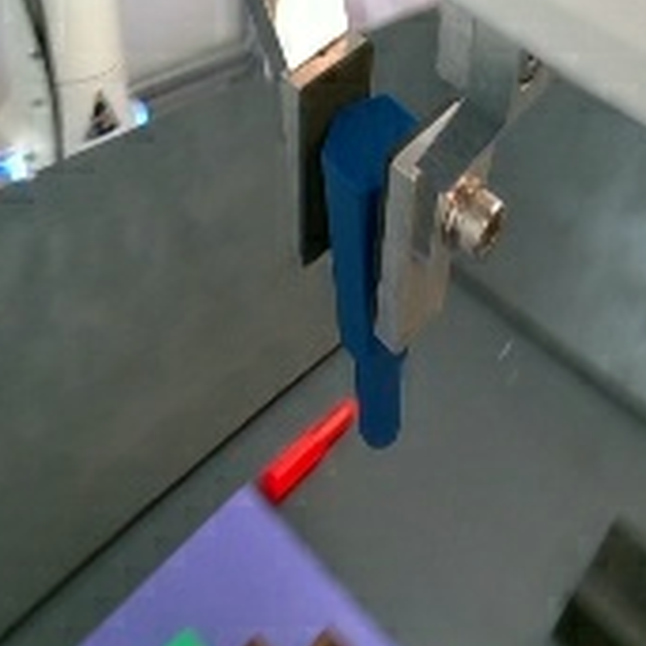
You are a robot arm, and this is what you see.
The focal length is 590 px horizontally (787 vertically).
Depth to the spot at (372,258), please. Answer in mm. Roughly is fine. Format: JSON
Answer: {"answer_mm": 138}
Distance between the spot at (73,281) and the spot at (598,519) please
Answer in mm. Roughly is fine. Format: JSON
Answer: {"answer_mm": 450}
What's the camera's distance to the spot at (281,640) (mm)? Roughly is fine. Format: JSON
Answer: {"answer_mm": 352}
